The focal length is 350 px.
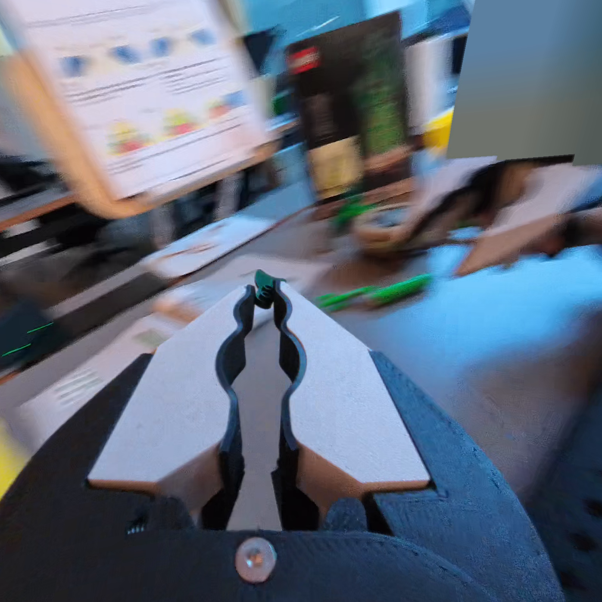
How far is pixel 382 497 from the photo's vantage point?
0.062 meters

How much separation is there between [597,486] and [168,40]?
69.0 centimetres

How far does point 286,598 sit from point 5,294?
3.727m

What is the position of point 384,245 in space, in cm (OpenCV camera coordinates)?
(9.4, -6.4, 43.0)

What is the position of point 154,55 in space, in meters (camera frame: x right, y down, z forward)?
(-0.222, -0.362, 0.512)

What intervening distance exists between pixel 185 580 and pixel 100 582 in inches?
0.46

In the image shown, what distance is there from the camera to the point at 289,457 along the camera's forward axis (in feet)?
0.237

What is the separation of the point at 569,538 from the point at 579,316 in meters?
0.213

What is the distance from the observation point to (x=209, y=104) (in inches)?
21.99

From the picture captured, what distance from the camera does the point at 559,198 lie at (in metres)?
0.212

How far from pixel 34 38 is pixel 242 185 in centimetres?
212.9

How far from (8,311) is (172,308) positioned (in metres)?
0.246

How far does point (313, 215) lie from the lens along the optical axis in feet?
2.230

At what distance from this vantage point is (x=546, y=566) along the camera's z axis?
55 millimetres

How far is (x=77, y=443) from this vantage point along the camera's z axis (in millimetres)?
65

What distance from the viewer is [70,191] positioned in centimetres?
146.7

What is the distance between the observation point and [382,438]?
0.239ft

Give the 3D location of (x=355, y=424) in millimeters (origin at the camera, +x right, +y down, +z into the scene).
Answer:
(11, 27, 75)
